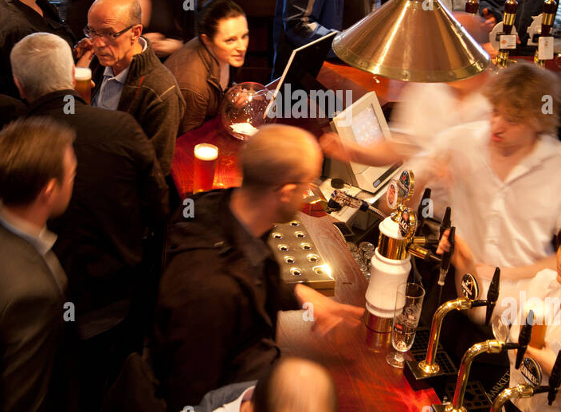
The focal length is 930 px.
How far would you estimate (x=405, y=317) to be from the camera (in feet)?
9.48

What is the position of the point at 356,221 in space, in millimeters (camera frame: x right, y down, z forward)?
(299, 59, 3648)

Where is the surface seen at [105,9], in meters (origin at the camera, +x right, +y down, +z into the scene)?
(-0.70, -0.79, 3.69)

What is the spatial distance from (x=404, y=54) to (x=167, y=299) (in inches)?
36.3

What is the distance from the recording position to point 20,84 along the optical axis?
3.38 m

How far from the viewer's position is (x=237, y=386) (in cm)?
235

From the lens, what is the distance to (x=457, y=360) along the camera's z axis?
2.95 m

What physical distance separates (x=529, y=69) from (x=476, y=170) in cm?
41

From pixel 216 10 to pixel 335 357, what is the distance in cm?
171

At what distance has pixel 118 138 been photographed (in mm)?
3172

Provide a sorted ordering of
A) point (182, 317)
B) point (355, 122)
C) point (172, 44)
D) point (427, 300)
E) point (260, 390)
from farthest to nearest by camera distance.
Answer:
point (172, 44) > point (355, 122) > point (427, 300) > point (182, 317) > point (260, 390)

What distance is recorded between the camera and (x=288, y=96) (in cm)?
408

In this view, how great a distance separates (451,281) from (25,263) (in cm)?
151

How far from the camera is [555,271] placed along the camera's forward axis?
309cm

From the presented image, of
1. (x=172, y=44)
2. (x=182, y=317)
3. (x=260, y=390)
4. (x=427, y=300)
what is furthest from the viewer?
(x=172, y=44)

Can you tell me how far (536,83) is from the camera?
317 centimetres

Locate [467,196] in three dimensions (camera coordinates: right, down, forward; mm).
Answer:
(694, -36, 3435)

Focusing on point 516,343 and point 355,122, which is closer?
point 516,343

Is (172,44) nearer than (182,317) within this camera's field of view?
No

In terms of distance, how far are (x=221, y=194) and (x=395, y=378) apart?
2.51 feet

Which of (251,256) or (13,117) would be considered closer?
(251,256)

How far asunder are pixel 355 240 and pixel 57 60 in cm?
130

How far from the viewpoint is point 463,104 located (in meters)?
3.85
